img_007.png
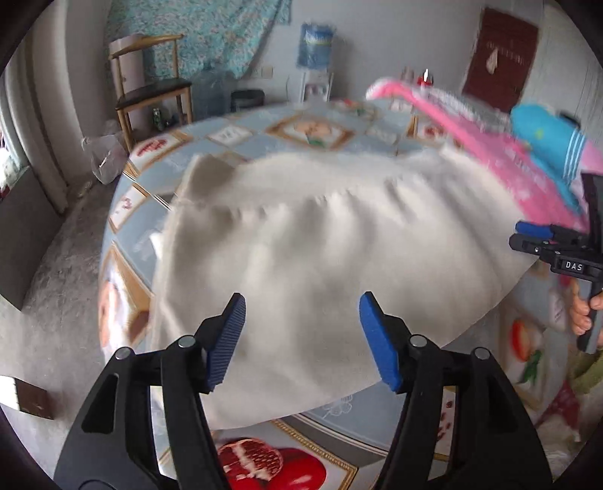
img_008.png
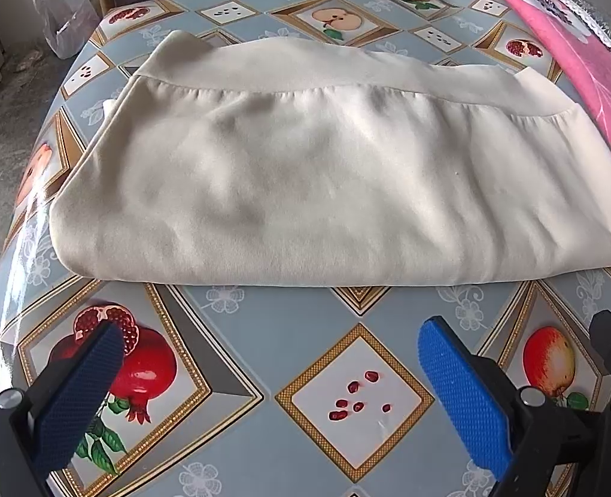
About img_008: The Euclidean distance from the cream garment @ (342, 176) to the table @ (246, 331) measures 12.0 centimeters.
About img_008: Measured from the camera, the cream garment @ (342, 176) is 24.6 centimeters away.
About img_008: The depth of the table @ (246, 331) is 21.1 centimeters.
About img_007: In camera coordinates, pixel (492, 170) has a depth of 38.2 centimeters.
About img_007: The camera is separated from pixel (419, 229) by 19.5 centimeters.
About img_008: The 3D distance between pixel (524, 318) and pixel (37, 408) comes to 28.1 centimeters.
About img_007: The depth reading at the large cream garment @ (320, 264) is 18.0 centimeters.
